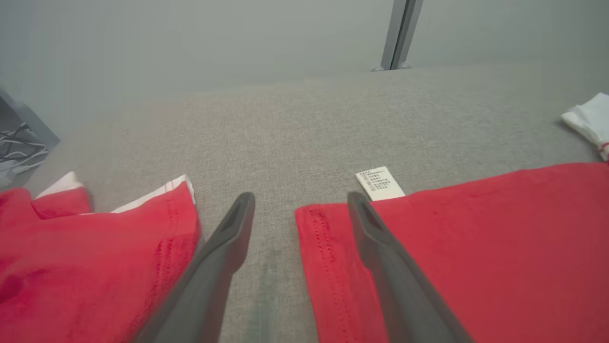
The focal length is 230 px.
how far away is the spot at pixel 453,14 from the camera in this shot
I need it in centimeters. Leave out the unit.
53.5
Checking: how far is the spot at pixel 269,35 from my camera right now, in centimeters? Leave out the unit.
51.8
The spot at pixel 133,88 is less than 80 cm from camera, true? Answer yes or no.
yes
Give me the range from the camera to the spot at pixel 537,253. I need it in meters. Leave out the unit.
0.131
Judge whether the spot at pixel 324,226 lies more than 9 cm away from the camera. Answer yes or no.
yes
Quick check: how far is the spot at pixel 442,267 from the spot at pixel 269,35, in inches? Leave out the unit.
21.3
